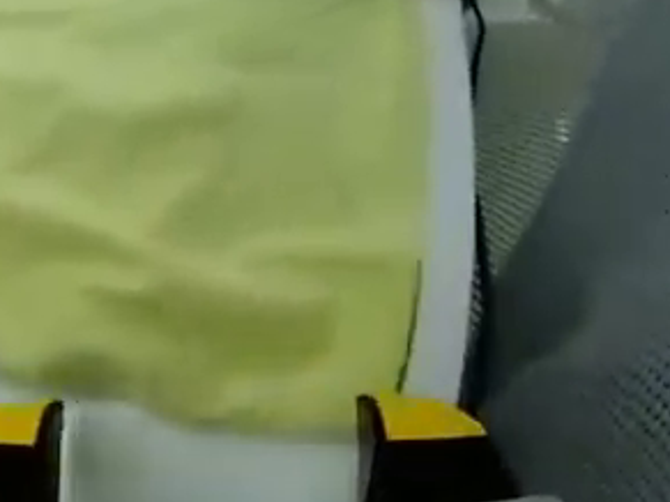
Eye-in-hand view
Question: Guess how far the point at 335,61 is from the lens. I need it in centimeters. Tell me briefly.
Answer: 21.6 centimetres, roughly.

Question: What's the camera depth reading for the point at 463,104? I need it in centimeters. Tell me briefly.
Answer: Roughly 22.2 centimetres.

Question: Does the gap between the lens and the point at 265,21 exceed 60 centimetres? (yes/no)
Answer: no

